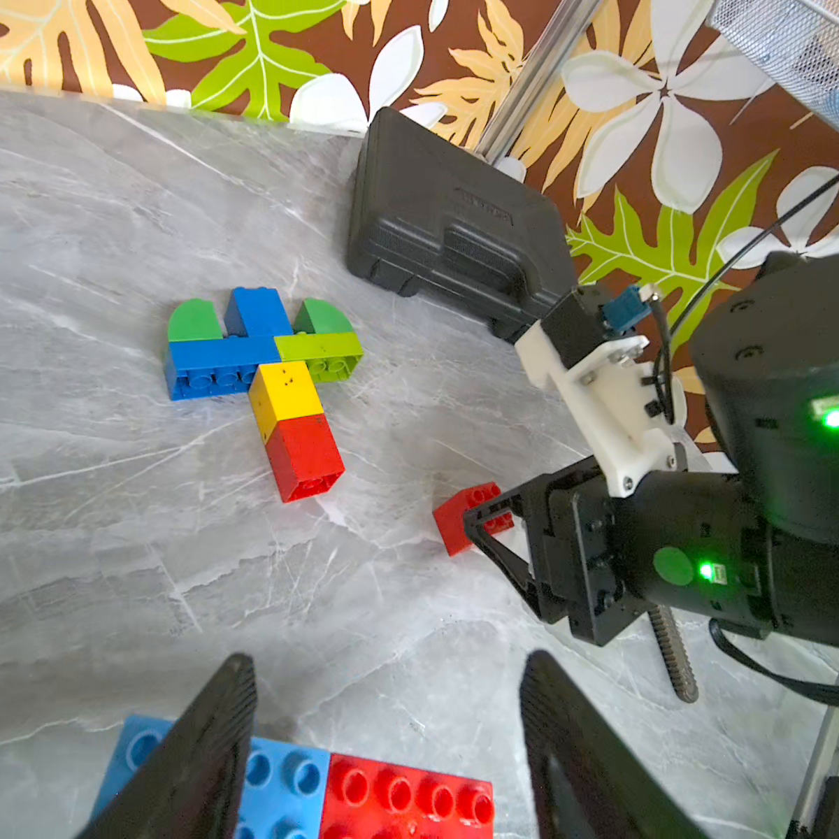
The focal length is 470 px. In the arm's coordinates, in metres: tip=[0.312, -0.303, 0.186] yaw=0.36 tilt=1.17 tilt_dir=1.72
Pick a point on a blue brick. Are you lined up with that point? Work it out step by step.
Blue brick: pixel (280, 777)
Spot straight below the gripper: (224, 747)
Offset right in the picture ≈ 0.001 m
Offset up in the picture ≈ -0.013 m
Picture right, in the arm's axes = (cos(yaw), sin(yaw)) = (cos(0.36), sin(0.36)) = (0.936, 0.352)
Picture up, in the arm's axes = (-sin(yaw), cos(yaw)) = (-0.352, 0.936)
Move = offset right · picture right + offset up · picture up = 0.001 · (0.936, 0.352) + (-0.013) · (-0.352, 0.936) = (0.006, -0.012) m
New position = tip + move = (0.312, -0.303) + (0.006, -0.012) = (0.318, -0.315) m
Length of the move = √(0.006² + (-0.012)²) = 0.013 m
Lined up (within 0.02 m)? 0.013 < 0.02, so yes
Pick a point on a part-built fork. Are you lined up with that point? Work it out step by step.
Part-built fork: pixel (261, 364)
Spot straight below the gripper: (224, 747)
Offset right in the picture ≈ -0.022 m (measured parallel to the ground, though from here the point appears right of the landing spot)
Offset up in the picture ≈ 0.185 m
Picture right, in the arm's axes = (cos(yaw), sin(yaw)) = (cos(0.36), sin(0.36)) = (0.936, 0.352)
Picture up, in the arm's axes = (-sin(yaw), cos(yaw)) = (-0.352, 0.936)
Move = offset right · picture right + offset up · picture up = -0.022 · (0.936, 0.352) + 0.185 · (-0.352, 0.936) = (-0.086, 0.165) m
New position = tip + move = (0.312, -0.303) + (-0.086, 0.165) = (0.226, -0.138) m
Length of the move = √((-0.086)² + 0.165²) = 0.186 m
Lined up (within 0.02 m)? 0.186 ≥ 0.02, so no
